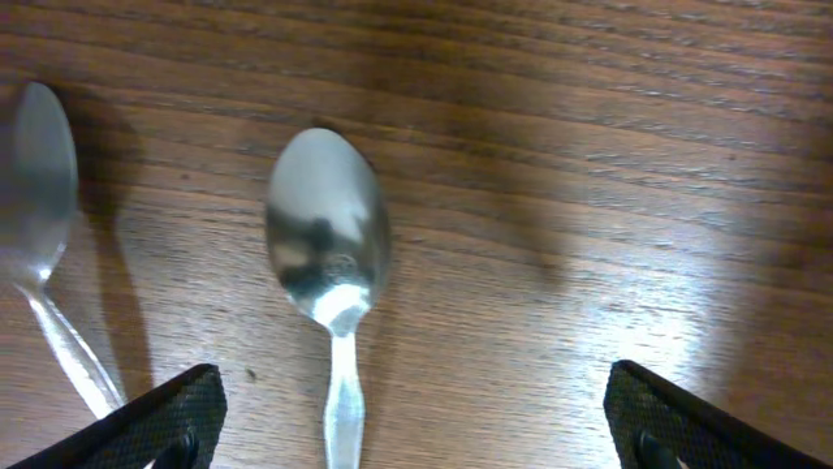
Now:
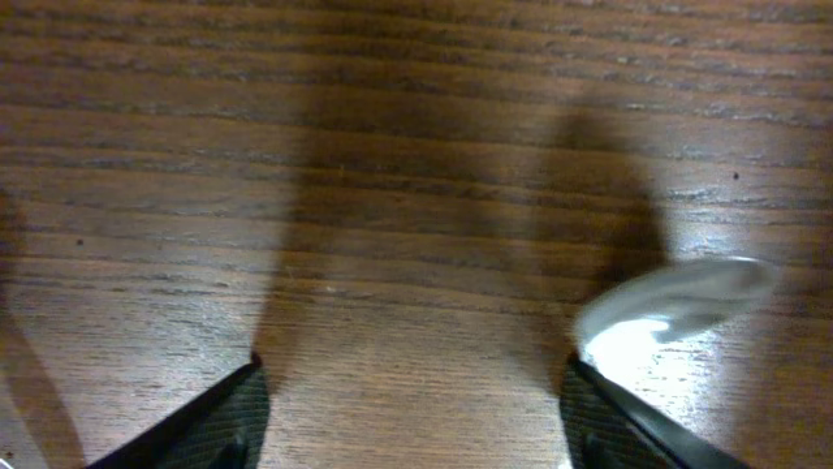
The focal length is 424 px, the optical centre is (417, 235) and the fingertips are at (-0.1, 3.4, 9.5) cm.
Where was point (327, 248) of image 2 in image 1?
[390, 196]
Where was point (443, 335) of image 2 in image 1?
[476, 281]
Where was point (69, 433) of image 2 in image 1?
[144, 348]
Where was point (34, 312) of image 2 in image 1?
[135, 235]
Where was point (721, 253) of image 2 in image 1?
[716, 224]
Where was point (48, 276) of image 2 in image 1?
[153, 205]
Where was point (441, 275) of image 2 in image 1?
[481, 227]
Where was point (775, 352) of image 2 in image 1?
[757, 318]
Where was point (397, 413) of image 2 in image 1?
[428, 351]
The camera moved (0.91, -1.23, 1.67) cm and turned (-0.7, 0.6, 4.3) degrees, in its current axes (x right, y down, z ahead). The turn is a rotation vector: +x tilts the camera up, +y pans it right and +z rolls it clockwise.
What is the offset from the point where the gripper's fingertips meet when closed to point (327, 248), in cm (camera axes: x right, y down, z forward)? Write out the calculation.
In image 1: (390, 196)
Lens distortion: small
With the camera's turn undone = (390, 196) rotated by (0.7, -0.6, -4.3) degrees = (382, 193)
Shift in x = 382 - 327 = 55 px
Pixels from centre = 382 - 417 = -35 px
Depth = (focal length × move right - pixels from centre × move ahead) / shift = (424 × 0.91 - (-35) × 1.67) / 55 = (385.84 - (-58.45)) / 55 = 444.29 / 55 = 8.1 cm
Right of the camera = (x - centre x) × depth / focal length = (327 - 417) × 8.1 / 424 = -1.7 cm
Down from the camera = (y - centre y) × depth / focal length = (248 - 235) × 8.1 / 424 = 0.2 cm
Offset = (right, down, depth) - fingertips = (-1.7, 0.2, 8.1) - (-0.1, 3.4, 9.5) = (-1.6, -3.2, -1.4) cm
If I closed now, would that point be between the fingertips? no
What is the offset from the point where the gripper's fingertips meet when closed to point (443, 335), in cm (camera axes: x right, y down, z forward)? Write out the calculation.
In image 1: (476, 281)
Lens distortion: small
With the camera's turn undone = (476, 281) rotated by (0.7, -0.6, -4.3) degrees = (474, 271)
Shift in y = 271 - 335 = -64 px
Pixels from centre = 271 - 235 = 36 px
Depth = (focal length × move down - pixels from centre × move ahead) / shift = (424 × (-1.23) - 36 × 1.67) / (-64) = (-521.52 - 60.12) / (-64) = -581.64 / (-64) = 9.1 cm
Right of the camera = (x - centre x) × depth / focal length = (443 - 417) × 9.1 / 424 = 0.6 cm
Down from the camera = (y - centre y) × depth / focal length = (335 - 235) × 9.1 / 424 = 2.1 cm
Offset = (right, down, depth) - fingertips = (0.6, 2.1, 9.1) - (-0.1, 3.4, 9.5) = (0.7, -1.3, -0.4) cm
If I closed now, would that point be between the fingertips? maybe
